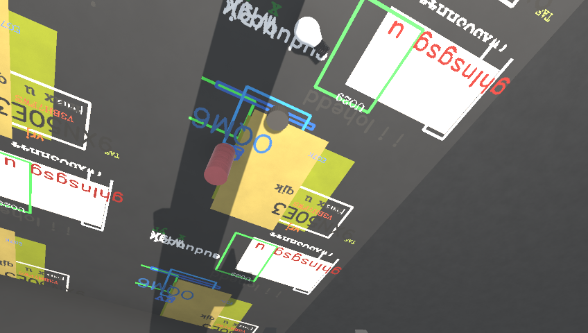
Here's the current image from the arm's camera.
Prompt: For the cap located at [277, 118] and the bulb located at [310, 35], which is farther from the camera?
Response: the cap

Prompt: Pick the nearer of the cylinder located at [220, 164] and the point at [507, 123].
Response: the cylinder located at [220, 164]

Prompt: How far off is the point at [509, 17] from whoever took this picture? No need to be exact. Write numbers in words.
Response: three hundred thirty-eight millimetres

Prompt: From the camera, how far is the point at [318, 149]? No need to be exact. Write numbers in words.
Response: four hundred thirty-five millimetres

